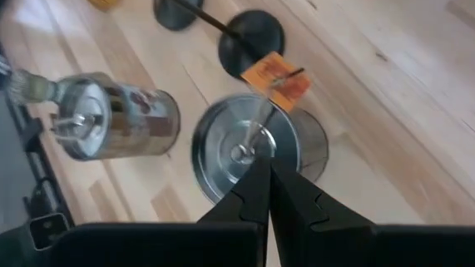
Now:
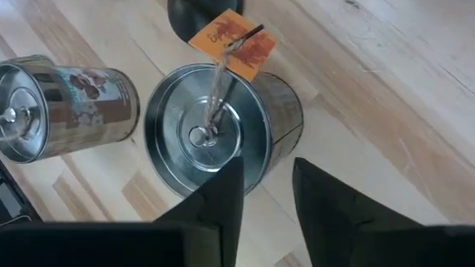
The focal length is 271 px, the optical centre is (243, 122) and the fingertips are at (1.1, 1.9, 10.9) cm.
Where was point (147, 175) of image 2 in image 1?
[176, 187]
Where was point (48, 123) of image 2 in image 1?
[109, 129]
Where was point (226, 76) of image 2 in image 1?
[268, 106]
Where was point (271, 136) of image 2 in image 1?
[301, 160]
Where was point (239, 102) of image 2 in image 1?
[276, 129]
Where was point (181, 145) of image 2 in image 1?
[220, 161]
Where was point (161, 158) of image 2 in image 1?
[201, 169]
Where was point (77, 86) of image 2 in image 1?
[134, 102]
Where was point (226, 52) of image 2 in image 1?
[271, 87]
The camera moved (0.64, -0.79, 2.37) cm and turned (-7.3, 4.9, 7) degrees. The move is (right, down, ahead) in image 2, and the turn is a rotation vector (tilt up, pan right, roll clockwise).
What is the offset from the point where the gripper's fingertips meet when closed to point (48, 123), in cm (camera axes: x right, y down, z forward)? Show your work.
Match in image 1: (109, 129)
Lens distortion: small
Without the rotation = (109, 129) rotated by (7.3, -4.9, -7) degrees = (79, 113)
Shift in x = 79 − 48 = 31 px
Pixels from centre = 79 − 243 = -164 px
Depth = (focal length × move right − pixels from centre × move ahead) / shift = (271 × 0.64 − (-164) × 2.37) / 31 = (173.44 − (-388.68)) / 31 = 562.12 / 31 = 18.1 cm
Right of the camera ≈ -13.2 cm
Down from the camera ≈ 0.1 cm
Offset = (right, down, depth) − fingertips = (-13.2, 0.1, 18.1) − (1.1, 1.9, 10.9) = (-14.3, -1.8, 7.2) cm
Between the fingers? no
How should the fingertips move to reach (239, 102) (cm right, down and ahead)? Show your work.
Match in image 1: (276, 129)
Lens distortion: small, but the parallax is too slight for a reliable depth
Depth by eye ≈ 14.0 cm
Right of the camera = (x − centre x) × depth / focal length = (239 − 243) × 14.0 / 271 = -0.2 cm
Down from the camera = (y − centre y) × depth / focal length = (102 − 122) × 14.0 / 271 = -1.0 cm
Offset = (right, down, depth) − fingertips = (-0.2, -1.0, 14.0) − (1.1, 1.9, 10.9) = (-1.3, -2.9, 3.1) cm
Between the fingers? no
